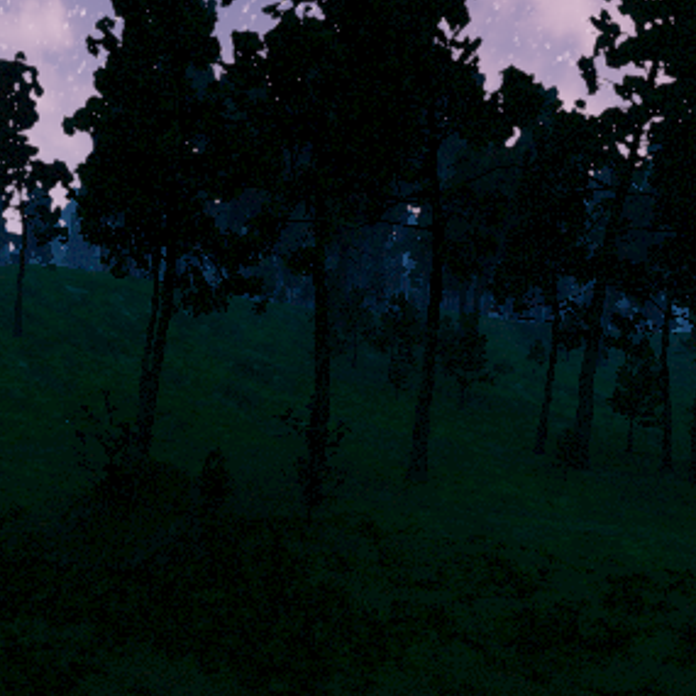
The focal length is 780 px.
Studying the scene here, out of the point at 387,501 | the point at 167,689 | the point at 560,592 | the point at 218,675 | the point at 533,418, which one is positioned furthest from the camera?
the point at 533,418

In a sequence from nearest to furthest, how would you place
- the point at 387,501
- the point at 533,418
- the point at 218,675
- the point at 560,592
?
1. the point at 218,675
2. the point at 560,592
3. the point at 387,501
4. the point at 533,418

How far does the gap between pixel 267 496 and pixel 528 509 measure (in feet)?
51.3

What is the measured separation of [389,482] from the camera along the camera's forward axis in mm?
49138

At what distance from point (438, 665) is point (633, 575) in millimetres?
14518

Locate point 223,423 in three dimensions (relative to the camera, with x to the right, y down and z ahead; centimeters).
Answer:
(-975, 591, 5923)

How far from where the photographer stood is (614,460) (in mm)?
64095

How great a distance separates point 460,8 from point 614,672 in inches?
1446

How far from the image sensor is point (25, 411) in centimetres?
5570

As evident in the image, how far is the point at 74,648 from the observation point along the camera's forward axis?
21.0m

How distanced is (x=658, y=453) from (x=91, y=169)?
50.8 m

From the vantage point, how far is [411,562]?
33172 mm

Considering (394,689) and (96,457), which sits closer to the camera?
(394,689)

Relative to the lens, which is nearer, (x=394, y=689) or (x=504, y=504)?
(x=394, y=689)

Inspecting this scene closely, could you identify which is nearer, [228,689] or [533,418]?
[228,689]

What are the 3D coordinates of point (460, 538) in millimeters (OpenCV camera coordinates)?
(5147, 9147, 37972)

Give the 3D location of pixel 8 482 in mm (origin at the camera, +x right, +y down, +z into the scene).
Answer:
(-18417, 7305, 39844)

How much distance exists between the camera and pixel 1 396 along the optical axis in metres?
57.1

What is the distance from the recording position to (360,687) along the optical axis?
2110cm

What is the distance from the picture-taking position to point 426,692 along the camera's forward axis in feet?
70.0

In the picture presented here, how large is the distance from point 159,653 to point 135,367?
170 ft

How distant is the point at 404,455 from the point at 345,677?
3392cm

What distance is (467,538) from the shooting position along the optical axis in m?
38.1
